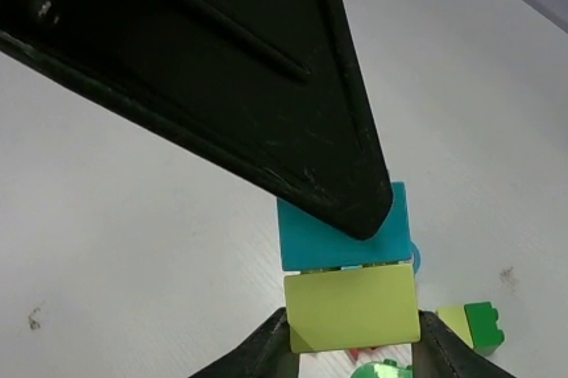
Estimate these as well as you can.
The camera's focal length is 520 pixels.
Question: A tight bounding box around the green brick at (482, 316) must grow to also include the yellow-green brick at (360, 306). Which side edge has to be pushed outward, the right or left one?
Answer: left

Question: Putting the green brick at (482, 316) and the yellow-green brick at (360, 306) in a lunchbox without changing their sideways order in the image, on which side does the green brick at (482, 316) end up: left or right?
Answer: right

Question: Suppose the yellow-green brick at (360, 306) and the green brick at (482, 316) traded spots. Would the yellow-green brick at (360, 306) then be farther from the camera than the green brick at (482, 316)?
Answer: yes

